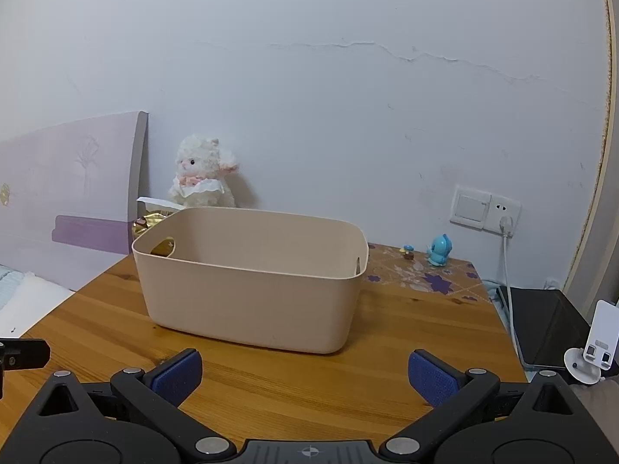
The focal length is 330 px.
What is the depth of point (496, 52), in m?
0.493
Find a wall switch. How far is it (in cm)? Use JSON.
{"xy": [468, 208], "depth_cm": 67.2}
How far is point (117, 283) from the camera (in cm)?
50.3
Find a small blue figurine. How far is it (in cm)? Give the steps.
Position in the image: (440, 249)
Edge pixels: (433, 265), (446, 234)
Apparent size = √((446 − 433)² + (265 − 234)²) = 34 px
True size ≈ 7.3 cm
Depth = focal length × true size / apparent size = 330 × 7.3 / 34 = 70.9 cm
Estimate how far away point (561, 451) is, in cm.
4.4
